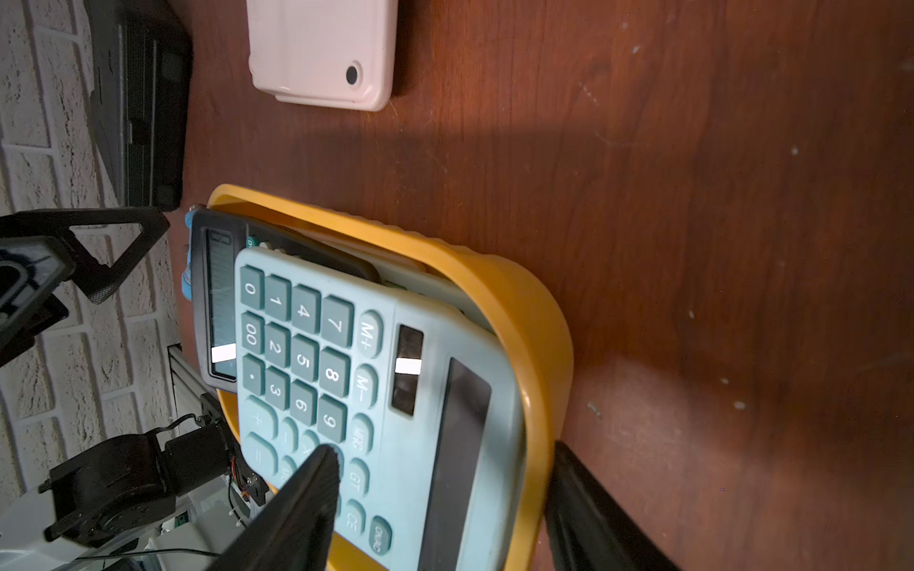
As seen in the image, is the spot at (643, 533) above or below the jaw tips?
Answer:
below
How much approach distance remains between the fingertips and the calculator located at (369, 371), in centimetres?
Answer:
3.1 cm
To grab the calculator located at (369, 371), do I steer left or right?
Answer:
left
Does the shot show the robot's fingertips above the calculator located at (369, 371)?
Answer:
no
